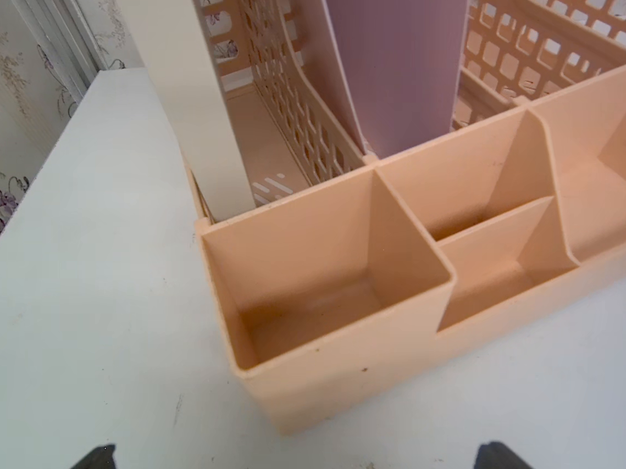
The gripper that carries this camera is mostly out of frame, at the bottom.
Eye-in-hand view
How far left or right should I steer the arm to line up with the peach slotted file organizer @ (388, 268)? 4.4 cm to the right.
Still short of the peach slotted file organizer @ (388, 268) after the jaws advance 20 cm straight ahead? (yes/no) No.
